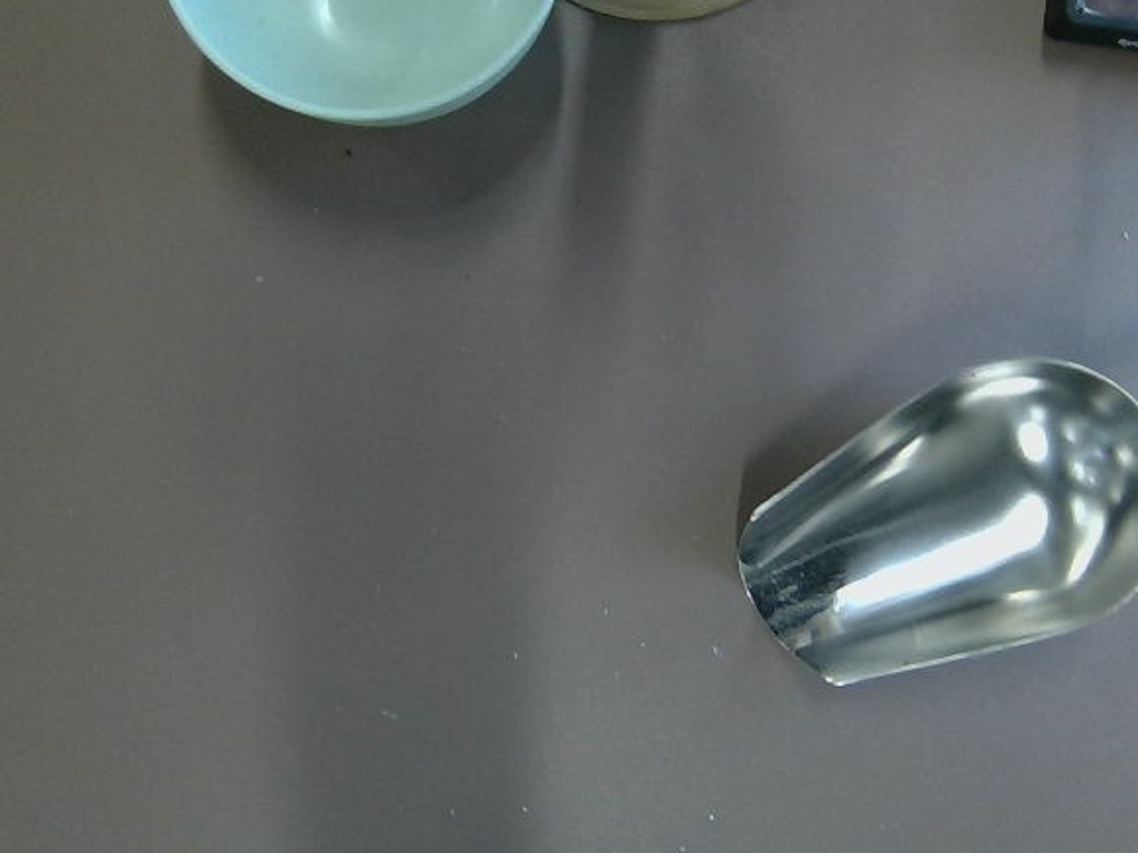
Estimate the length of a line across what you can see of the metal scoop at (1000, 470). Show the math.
True span ≈ 9.6 cm
Edge pixels: (977, 369), (1040, 637)
Span in pixels = sqrt((1040 - 977)^2 + (637 - 369)^2) = 275 px
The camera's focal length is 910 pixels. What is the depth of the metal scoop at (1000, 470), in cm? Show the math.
Depth = focal length * true span / span in pixels = 910 * 9.6 / 275 = 31.8 cm
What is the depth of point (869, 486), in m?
0.32
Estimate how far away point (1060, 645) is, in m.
0.35
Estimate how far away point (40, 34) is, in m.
0.34
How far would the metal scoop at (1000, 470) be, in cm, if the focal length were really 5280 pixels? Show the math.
Depth = focal length * true span / span in pixels = 5280 * 9.6 / 275 = 184.3 cm
